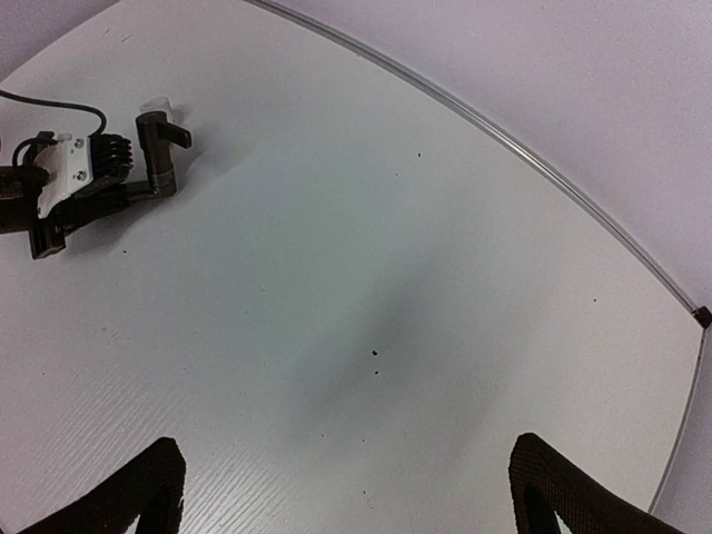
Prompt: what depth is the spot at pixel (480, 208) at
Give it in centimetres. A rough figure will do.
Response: 40 cm from the camera.

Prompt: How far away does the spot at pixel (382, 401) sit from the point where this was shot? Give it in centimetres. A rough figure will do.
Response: I'd estimate 31 cm.

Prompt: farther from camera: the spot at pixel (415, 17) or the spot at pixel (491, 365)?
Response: The spot at pixel (415, 17) sits farther back.

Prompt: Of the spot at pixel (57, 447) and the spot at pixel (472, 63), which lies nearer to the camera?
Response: Going with the spot at pixel (57, 447).

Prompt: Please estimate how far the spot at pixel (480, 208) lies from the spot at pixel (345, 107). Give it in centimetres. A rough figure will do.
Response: I'd say 20 cm.

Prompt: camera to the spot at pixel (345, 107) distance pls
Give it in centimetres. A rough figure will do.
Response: Maybe 43 cm.

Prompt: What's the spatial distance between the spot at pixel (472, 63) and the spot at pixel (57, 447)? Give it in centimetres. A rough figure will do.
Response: Roughly 63 cm.

